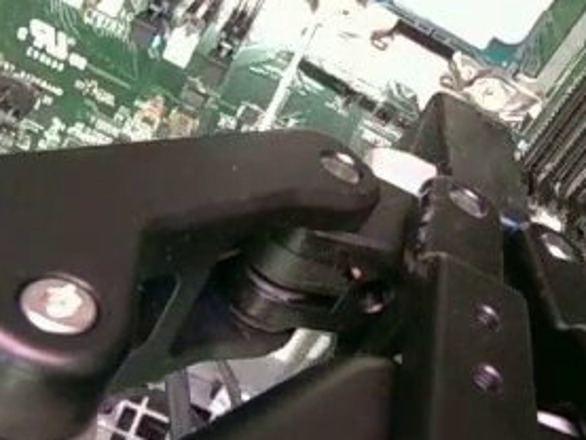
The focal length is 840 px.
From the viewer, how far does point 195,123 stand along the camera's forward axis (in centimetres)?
25.7

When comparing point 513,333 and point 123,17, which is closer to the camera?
point 513,333

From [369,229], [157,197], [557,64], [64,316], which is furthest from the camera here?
[557,64]

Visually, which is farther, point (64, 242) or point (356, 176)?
point (356, 176)

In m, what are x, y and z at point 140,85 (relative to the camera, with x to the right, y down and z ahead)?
(-0.044, -0.040, 0.254)

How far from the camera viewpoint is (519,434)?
0.256ft

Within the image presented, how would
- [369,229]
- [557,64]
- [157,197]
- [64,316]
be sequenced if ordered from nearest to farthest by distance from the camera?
[64,316]
[157,197]
[369,229]
[557,64]

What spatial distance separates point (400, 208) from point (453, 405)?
0.167 feet

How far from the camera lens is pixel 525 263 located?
0.399 ft

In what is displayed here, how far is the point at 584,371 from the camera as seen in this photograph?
98 mm

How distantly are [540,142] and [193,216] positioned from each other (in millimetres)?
169

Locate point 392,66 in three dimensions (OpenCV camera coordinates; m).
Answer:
(0.028, -0.043, 0.231)

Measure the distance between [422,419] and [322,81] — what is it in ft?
0.582

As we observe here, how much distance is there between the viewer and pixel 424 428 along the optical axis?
75mm

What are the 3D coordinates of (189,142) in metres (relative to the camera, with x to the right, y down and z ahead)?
(-0.012, -0.010, 0.106)

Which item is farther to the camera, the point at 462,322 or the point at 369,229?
the point at 369,229

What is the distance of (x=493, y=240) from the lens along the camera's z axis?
0.119 metres

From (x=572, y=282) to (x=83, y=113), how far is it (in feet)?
0.592

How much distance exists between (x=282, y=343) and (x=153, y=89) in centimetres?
15.4

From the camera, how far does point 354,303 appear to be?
0.380 ft

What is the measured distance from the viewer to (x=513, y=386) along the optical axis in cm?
8.4

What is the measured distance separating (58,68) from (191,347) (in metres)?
0.167

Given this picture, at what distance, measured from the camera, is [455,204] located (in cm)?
12.2
